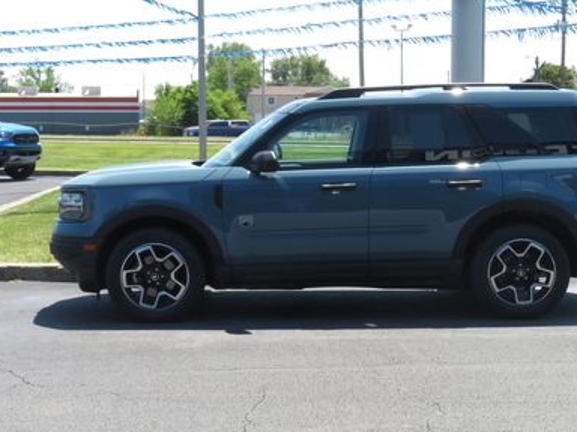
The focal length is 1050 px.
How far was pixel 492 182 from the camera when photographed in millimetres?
8374

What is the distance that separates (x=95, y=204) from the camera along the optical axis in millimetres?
8408

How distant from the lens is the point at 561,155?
28.2ft

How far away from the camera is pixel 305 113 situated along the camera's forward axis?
861 centimetres

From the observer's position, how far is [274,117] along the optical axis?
870 centimetres

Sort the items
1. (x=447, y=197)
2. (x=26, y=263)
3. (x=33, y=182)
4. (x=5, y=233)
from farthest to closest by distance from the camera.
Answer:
(x=33, y=182) > (x=5, y=233) > (x=26, y=263) > (x=447, y=197)

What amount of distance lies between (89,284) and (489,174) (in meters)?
3.33

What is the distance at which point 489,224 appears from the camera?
27.8ft

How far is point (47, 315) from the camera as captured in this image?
8.67 metres

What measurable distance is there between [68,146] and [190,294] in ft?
111

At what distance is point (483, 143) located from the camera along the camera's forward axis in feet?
28.0

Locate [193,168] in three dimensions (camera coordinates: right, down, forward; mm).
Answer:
(-785, -390, 8693)

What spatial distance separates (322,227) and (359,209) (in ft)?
1.09

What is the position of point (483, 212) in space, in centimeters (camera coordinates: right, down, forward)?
(155, -3, 837)

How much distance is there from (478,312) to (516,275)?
1.81ft

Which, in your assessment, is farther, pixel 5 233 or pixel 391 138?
pixel 5 233

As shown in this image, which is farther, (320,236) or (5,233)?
(5,233)

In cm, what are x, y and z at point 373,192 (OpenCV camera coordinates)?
(68, -19, 837)

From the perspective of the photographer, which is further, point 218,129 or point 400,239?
point 218,129

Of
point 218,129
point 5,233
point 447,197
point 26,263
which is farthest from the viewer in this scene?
point 218,129

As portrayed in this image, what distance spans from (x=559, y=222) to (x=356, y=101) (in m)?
1.91

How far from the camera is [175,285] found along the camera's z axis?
27.5 ft

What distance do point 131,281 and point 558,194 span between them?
347cm
